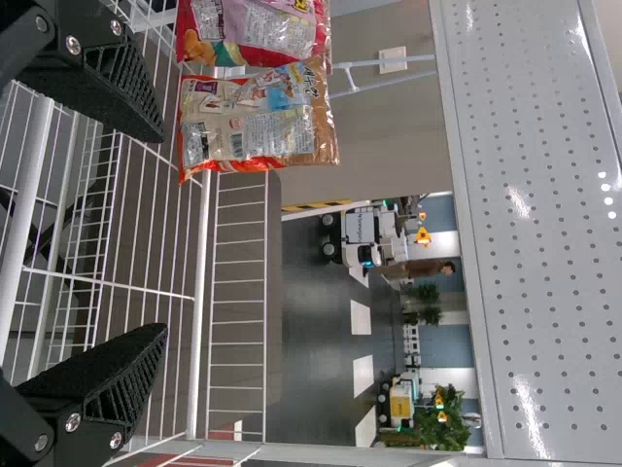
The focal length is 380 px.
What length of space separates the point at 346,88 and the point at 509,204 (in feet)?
4.595

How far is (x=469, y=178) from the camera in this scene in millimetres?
454

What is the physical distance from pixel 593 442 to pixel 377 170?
159.0cm

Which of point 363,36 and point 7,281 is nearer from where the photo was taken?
point 7,281

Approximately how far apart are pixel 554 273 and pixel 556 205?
3.04 inches

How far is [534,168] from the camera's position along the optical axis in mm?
439

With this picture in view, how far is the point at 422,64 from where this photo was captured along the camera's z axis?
1629mm

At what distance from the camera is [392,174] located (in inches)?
75.12

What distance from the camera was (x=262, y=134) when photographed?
484 mm

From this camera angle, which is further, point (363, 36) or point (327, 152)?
point (363, 36)

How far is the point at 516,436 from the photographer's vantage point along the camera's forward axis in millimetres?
376

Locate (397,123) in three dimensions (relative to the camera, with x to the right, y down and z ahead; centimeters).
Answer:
(33.8, -44.9, 158.6)

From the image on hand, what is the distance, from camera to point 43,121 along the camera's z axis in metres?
0.320

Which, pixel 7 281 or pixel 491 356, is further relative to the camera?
pixel 491 356

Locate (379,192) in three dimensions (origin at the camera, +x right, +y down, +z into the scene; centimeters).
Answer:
(34.9, -21.3, 209.1)

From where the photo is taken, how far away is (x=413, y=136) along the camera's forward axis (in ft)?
5.246

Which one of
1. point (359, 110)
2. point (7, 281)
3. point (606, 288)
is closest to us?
point (7, 281)

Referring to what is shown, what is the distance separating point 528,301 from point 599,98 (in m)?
0.254

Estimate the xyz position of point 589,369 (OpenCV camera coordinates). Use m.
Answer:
(0.271, 0.137, 0.376)

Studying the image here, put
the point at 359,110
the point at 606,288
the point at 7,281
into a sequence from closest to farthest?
the point at 7,281 → the point at 606,288 → the point at 359,110

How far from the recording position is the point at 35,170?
1.016ft

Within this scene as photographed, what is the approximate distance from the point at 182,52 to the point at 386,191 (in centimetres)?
166.6

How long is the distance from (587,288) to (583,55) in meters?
0.282
